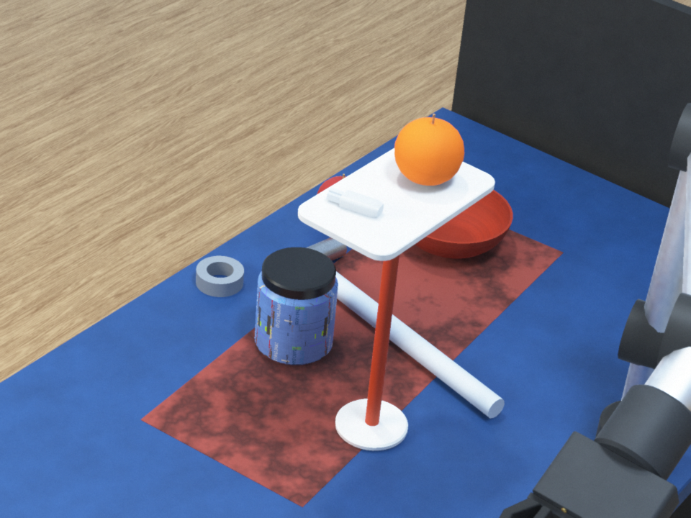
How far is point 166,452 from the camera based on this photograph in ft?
5.32

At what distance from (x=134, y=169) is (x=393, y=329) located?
1943 mm

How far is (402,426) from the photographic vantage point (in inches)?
65.68

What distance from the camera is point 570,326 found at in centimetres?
184.9

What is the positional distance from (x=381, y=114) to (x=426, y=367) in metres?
2.22

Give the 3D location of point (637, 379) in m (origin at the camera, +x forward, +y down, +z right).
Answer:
(1.608, 0.123, 0.298)

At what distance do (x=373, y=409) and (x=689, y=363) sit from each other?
1.512 ft

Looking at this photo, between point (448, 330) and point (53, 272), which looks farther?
point (53, 272)

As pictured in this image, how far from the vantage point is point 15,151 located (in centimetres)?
364.7

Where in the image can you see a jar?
[296, 306]

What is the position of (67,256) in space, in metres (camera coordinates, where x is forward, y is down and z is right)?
(3.331, -0.005, -0.588)

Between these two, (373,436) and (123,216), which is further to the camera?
(123,216)

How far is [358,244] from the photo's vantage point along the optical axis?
1430mm

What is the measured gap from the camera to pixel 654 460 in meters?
1.23

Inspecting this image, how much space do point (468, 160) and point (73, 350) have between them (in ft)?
2.14

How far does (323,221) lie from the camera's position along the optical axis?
1.46 m

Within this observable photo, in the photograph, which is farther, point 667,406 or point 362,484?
point 362,484

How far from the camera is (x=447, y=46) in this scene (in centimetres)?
423.9
